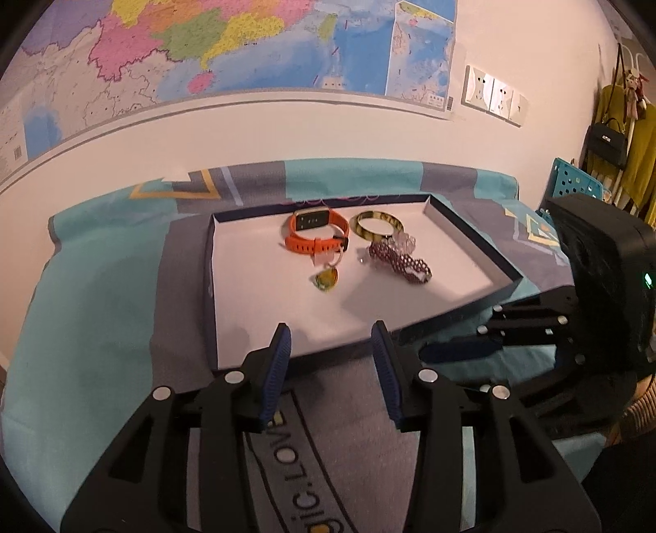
| the spot at column 249, row 74 distance to camera (centimeters) | 25.5 |
| camera-to-spot at column 445, row 96 distance (centimeters) | 35.6 |
| depth reading for the spot at column 447, row 91 (centimeters) | 34.9 |
| further back: the spot at column 387, row 101 or the spot at column 398, row 312 | spot at column 387, row 101 |
| larger camera distance the spot at column 256, row 328 or the spot at column 296, row 176 | spot at column 296, row 176 |
